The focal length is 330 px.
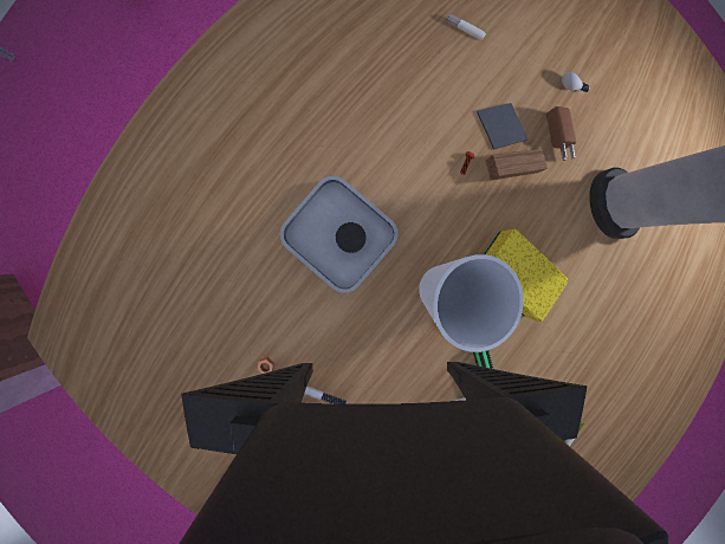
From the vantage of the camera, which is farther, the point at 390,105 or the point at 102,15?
the point at 102,15

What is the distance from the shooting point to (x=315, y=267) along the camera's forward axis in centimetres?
32.5

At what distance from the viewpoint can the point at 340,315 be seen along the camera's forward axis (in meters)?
0.34

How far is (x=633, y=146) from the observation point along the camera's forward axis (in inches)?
13.12

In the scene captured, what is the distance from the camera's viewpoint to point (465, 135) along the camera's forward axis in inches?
13.06

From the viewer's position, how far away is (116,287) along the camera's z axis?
0.34 meters

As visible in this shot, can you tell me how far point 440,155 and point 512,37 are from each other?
0.700 feet

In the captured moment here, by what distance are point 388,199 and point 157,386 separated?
354mm

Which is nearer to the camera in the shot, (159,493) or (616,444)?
(616,444)

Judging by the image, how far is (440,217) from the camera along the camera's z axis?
13.21 inches

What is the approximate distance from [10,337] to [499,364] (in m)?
2.06

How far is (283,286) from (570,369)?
358mm

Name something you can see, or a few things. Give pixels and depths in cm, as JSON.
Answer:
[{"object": "nut", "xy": [265, 361], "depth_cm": 33.2}, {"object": "block", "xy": [516, 163], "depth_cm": 31.1}, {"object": "sponge", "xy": [530, 272], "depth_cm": 30.0}, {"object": "tray", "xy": [321, 226], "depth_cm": 33.2}, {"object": "cup", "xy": [473, 300], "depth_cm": 30.5}, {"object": "cap", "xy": [350, 237], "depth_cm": 30.7}]

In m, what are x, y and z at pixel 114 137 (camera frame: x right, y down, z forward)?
(-1.229, -0.674, 1.231)

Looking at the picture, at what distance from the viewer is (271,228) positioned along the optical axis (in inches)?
13.16

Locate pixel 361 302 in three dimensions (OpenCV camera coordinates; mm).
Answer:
(-1, 31, 339)

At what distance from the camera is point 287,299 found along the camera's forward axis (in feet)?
1.11
